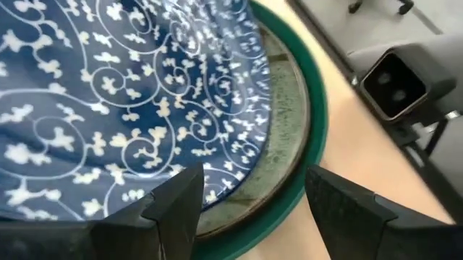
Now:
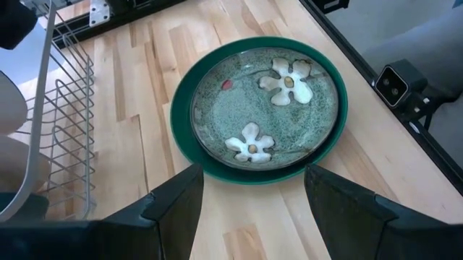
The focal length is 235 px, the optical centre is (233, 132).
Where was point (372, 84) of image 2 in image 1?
[353, 81]
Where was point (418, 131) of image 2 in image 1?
[424, 165]
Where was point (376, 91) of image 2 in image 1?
[361, 93]
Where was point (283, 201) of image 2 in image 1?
out of view
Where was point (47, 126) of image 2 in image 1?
out of view
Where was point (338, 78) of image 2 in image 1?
[309, 64]
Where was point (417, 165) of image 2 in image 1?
hidden
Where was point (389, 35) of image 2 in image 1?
hidden
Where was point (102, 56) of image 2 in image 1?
out of view
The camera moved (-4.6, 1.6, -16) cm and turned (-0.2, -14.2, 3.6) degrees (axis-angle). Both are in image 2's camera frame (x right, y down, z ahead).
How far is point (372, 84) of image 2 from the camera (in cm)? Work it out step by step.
Match in image 1: (353, 81)
Lens distortion: small
With the camera's turn undone = (353, 81) rotated by (0.2, 14.2, -3.6) degrees = (435, 60)
Shift in x = 435 - 372 = 63 px
Pixels from centre = 435 - 233 = 202 px
Depth = (focal length * move right - pixels from centre * move ahead) / shift = (235 * (-4.6) - 202 * (-16)) / 63 = (-1081 - (-3232)) / 63 = 2151 / 63 = 34.1 cm
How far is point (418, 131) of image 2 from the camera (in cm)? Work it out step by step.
Match in image 1: (424, 165)
Lens distortion: small
With the camera's turn undone = (424, 165) rotated by (0.2, 14.2, -3.6) degrees = (551, 156)
Shift in x = 551 - 418 = 133 px
Pixels from centre = 551 - 233 = 318 px
Depth = (focal length * move right - pixels from centre * move ahead) / shift = (235 * (-4.6) - 318 * (-16)) / 133 = (-1081 - (-5088)) / 133 = 4007 / 133 = 30.1 cm
